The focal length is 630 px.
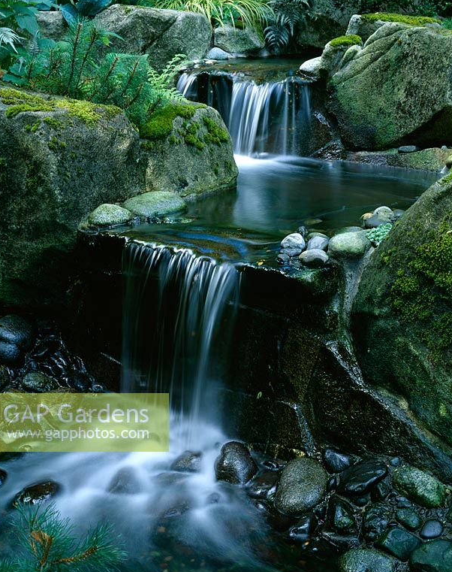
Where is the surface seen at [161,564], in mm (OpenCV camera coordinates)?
(-349, 1496, 3397)

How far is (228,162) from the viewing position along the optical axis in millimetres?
6992

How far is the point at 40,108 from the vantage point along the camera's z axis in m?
5.18

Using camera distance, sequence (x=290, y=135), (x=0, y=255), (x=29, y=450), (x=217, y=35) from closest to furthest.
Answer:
(x=29, y=450), (x=0, y=255), (x=290, y=135), (x=217, y=35)

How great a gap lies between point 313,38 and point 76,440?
10.1 m

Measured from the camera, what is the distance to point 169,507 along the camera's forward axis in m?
3.88

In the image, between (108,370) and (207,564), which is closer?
(207,564)

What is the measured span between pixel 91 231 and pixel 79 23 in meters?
1.91

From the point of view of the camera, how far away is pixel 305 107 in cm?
897

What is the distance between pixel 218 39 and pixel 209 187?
598 centimetres

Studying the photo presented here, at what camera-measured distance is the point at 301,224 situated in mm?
5428

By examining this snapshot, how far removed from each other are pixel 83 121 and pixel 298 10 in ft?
27.2

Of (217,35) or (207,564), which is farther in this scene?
(217,35)

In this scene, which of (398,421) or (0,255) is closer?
(398,421)

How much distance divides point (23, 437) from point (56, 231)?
167cm

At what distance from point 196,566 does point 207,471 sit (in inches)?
33.0

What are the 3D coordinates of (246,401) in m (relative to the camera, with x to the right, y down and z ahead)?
(0.14, 0.80, 4.38)

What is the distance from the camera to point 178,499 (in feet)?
13.0

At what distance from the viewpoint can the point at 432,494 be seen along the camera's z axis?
349cm

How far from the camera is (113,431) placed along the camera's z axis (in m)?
4.75

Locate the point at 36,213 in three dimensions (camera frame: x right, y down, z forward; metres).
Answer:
(-1.56, -0.60, 5.18)

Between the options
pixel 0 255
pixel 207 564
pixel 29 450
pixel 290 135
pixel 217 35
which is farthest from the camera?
pixel 217 35

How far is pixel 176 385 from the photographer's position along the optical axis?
15.5ft
